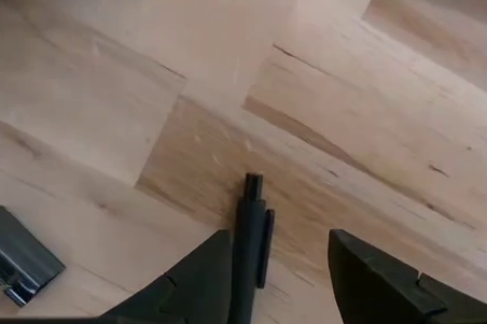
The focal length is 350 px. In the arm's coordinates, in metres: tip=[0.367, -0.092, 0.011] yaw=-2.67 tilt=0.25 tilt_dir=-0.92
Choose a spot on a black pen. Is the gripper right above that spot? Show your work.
Black pen: pixel (250, 230)
Going straight down, the gripper lands at: (283, 228)
Offset right in the image ≈ -0.012 m
Offset up in the image ≈ 0.001 m
Image right, in the arm's axes = (cos(yaw), sin(yaw)) = (cos(-2.67), sin(-2.67)) = (-0.891, -0.454)
Image up, in the arm's axes = (-sin(yaw), cos(yaw)) = (0.454, -0.891)
Move = offset right × image right + offset up × image up = -0.012 × (-0.891, -0.454) + 0.001 × (0.454, -0.891) = (0.011, 0.005) m
Target = tip + move = (0.367, -0.092) + (0.011, 0.005) = (0.378, -0.087) m
Distance to move = √(0.011² + 0.005²) = 0.012 m
Lined up (within 0.02 m)? 0.012 < 0.02, so yes
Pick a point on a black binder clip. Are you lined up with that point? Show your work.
Black binder clip: pixel (2, 258)
Going straight down, the gripper lands at: (283, 228)
Offset right in the image ≈ -0.094 m
Offset up in the image ≈ -0.007 m
Image right, in the arm's axes = (cos(yaw), sin(yaw)) = (cos(-2.67), sin(-2.67)) = (-0.891, -0.454)
Image up, in the arm's axes = (-sin(yaw), cos(yaw)) = (0.454, -0.891)
Move = offset right × image right + offset up × image up = -0.094 × (-0.891, -0.454) + (-0.007) × (0.454, -0.891) = (0.081, 0.049) m
Target = tip + move = (0.367, -0.092) + (0.081, 0.049) = (0.448, -0.043) m
Distance to move = √(0.081² + 0.049²) = 0.095 m
Lined up (within 0.02 m)? 0.095 ≥ 0.02, so no
